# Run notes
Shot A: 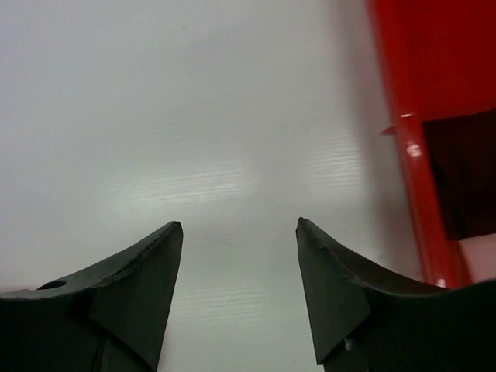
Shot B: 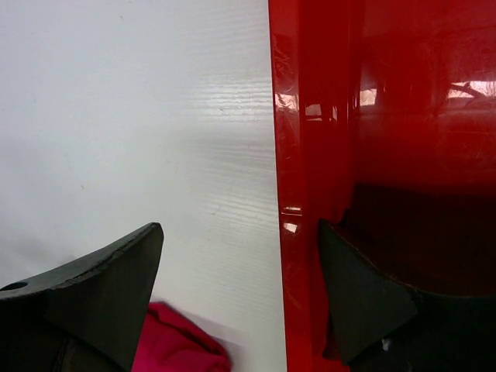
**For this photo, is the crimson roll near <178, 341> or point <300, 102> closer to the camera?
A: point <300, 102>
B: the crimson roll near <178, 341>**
A: point <300, 102>

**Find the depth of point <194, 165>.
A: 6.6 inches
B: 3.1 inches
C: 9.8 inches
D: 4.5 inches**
C: 9.8 inches

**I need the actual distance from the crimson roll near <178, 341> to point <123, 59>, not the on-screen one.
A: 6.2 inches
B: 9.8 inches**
B: 9.8 inches

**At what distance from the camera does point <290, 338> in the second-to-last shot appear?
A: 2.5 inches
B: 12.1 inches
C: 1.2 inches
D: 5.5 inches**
B: 12.1 inches

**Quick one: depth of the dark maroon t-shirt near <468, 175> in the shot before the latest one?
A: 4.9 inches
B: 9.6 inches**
B: 9.6 inches

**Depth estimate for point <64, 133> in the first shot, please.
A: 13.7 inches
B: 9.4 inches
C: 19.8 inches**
A: 13.7 inches

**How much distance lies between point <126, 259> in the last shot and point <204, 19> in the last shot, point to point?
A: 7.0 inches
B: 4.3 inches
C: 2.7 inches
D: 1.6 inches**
A: 7.0 inches

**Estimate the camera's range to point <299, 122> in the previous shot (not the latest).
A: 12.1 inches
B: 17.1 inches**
A: 12.1 inches

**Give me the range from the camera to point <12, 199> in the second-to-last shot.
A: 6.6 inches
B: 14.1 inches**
B: 14.1 inches

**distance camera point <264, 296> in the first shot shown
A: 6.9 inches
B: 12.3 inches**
B: 12.3 inches

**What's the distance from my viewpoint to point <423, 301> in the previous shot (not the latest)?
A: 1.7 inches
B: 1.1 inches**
A: 1.7 inches

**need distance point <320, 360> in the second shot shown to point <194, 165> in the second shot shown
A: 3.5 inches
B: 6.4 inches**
B: 6.4 inches

